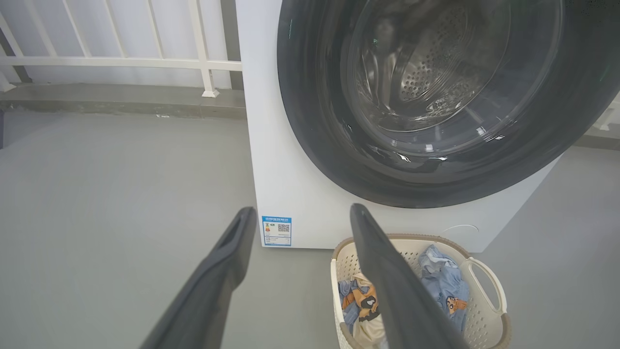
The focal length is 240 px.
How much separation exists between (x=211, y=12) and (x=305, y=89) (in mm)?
617

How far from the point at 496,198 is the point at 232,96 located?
80.5cm

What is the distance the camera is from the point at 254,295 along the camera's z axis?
0.473 m

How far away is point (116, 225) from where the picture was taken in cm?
50.3

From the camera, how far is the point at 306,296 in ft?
1.576

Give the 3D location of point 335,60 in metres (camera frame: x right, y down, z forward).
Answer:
(0.032, -0.131, 0.293)

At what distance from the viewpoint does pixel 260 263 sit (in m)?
0.519

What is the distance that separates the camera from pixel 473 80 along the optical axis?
1.248 ft

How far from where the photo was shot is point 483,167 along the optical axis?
35.9 cm

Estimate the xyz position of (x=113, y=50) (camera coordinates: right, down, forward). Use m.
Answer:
(-0.634, -0.378, 0.749)

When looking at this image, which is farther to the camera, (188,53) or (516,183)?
(188,53)

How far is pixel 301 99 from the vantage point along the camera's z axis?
0.300 m

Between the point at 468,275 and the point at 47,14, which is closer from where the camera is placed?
the point at 468,275

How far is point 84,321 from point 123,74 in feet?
2.669

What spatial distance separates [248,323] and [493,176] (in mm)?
486

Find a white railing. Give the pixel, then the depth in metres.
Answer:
(121,62), 0.764 metres

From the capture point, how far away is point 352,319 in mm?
408

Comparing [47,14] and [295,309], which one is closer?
[295,309]
